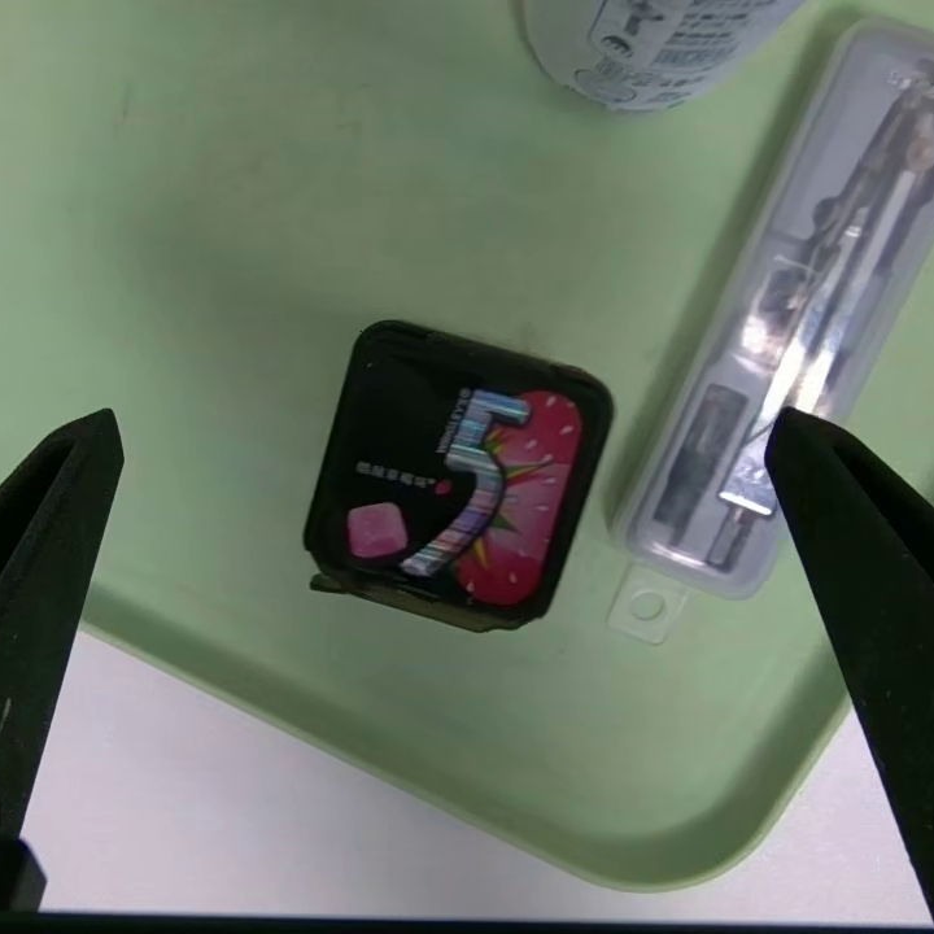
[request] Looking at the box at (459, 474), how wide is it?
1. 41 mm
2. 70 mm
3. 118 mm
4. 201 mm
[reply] 1
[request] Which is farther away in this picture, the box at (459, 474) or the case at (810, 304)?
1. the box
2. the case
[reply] 2
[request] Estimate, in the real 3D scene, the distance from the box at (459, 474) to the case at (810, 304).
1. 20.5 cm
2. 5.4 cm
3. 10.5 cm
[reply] 3
